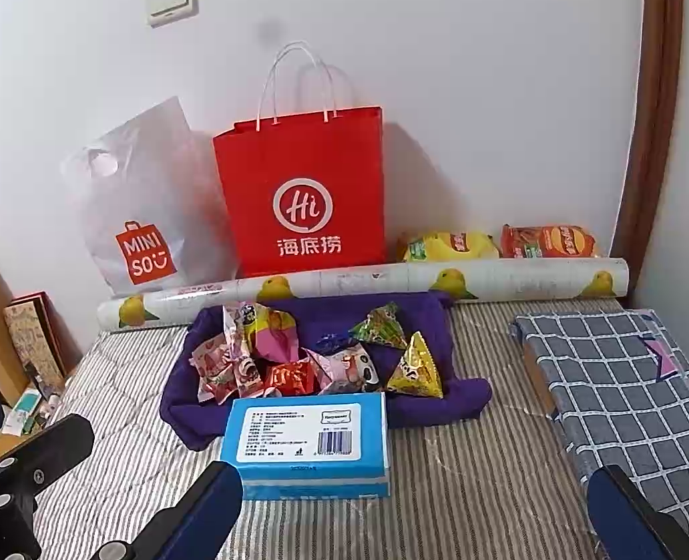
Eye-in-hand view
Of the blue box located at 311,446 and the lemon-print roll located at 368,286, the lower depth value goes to the blue box.
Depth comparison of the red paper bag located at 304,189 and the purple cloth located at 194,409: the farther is the red paper bag.
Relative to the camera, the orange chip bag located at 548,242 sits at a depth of 64.1 centimetres.
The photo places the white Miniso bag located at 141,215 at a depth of 55.4 centimetres.
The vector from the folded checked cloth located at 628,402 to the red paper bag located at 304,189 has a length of 49.4 centimetres.
